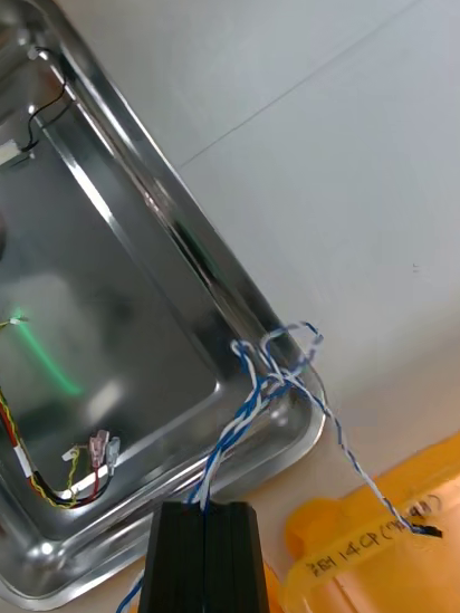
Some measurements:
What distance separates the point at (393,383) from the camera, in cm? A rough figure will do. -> Close to 29 cm.
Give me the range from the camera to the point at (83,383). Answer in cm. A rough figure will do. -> The point at (83,383) sits about 30 cm away.
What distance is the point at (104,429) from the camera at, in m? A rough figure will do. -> It's about 0.30 m away.
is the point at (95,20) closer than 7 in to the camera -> nope
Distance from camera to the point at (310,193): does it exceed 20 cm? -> yep
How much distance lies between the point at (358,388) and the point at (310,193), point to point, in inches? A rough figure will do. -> ~5 in
